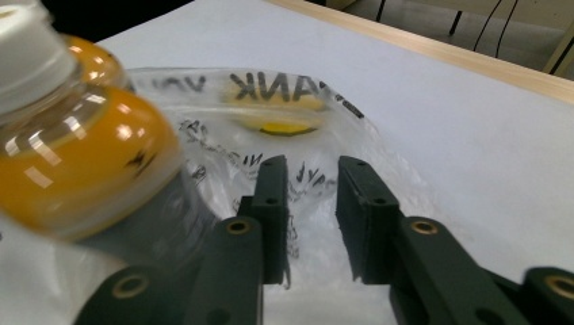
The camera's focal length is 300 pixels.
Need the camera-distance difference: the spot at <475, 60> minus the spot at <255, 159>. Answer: 9 cm
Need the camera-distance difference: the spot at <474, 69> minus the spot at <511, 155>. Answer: 8 cm
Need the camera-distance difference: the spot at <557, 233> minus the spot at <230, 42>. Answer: -21 cm
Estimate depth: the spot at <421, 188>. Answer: 22 cm
